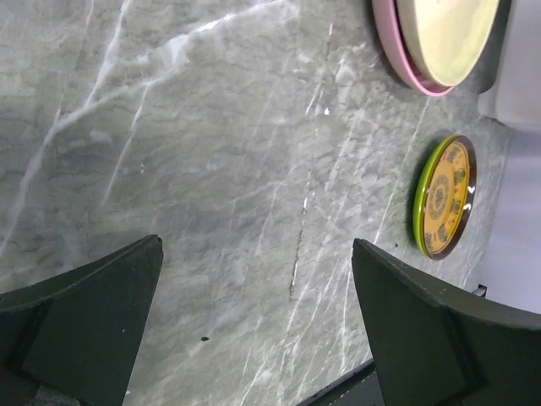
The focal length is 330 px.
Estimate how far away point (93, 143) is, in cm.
14.3
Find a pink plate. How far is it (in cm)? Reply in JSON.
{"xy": [385, 16], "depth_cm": 23.1}
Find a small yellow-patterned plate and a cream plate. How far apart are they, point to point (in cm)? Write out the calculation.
Small yellow-patterned plate: at (445, 189), depth ≈ 41.5 cm
Cream plate: at (445, 33), depth ≈ 26.8 cm
Offset in the image plane ≈ 14.4 cm
Depth offset = 41.5 − 26.8 = 14.7 cm
Total distance = √(offset in the image plane² + depth offset²) = √(14.4² + 14.7²) = 20.6 cm
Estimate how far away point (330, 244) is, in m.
0.28
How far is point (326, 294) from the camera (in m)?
0.29
